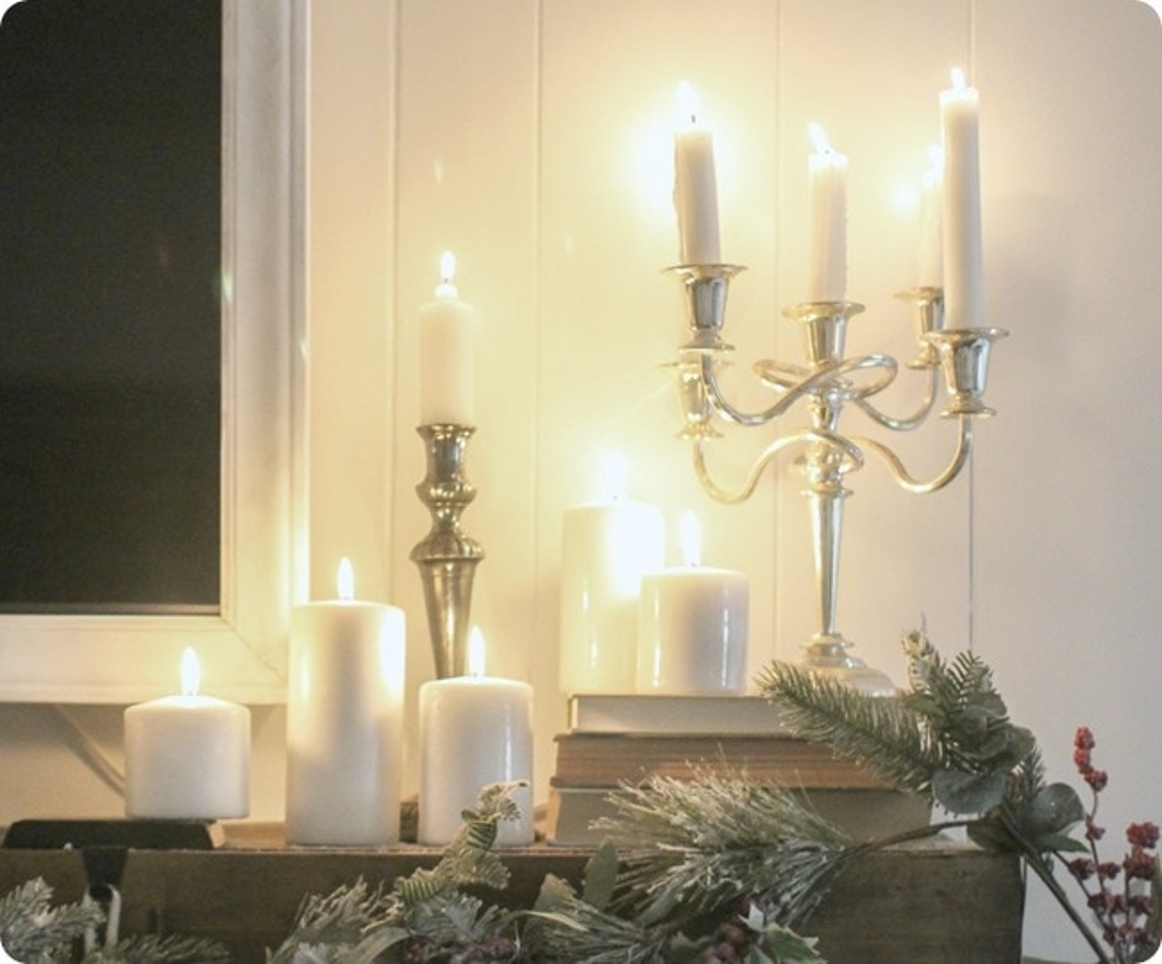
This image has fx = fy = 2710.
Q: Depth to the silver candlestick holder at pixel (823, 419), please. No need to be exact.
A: 6 ft
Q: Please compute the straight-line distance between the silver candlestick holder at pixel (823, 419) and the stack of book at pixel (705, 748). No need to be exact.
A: 1 ft
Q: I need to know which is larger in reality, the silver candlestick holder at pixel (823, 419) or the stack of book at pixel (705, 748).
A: The silver candlestick holder
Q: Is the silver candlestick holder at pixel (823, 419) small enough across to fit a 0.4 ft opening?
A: Nope
